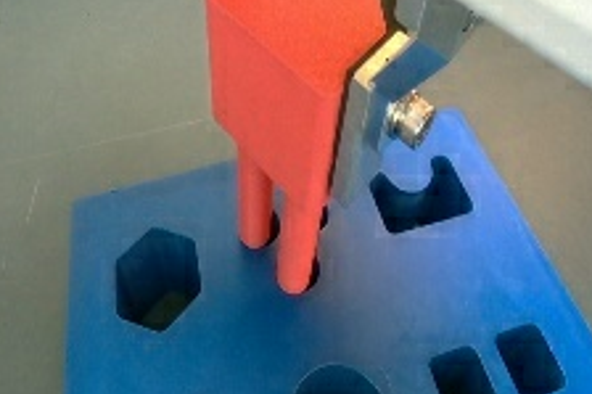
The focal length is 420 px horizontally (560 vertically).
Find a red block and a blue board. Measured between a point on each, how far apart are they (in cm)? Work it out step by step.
Red block: pixel (286, 30), depth ≈ 13.0 cm
Blue board: pixel (471, 387), depth ≈ 18.7 cm
Offset across the image ≈ 13.6 cm
Depth offset = 18.7 - 13.0 = 5.7 cm
Total distance = sqrt(offset across the image^2 + depth offset^2) = sqrt(13.6^2 + 5.7^2) = 14.7 cm
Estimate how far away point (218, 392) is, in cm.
17.3
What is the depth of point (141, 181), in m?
0.291
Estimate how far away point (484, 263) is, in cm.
20.2
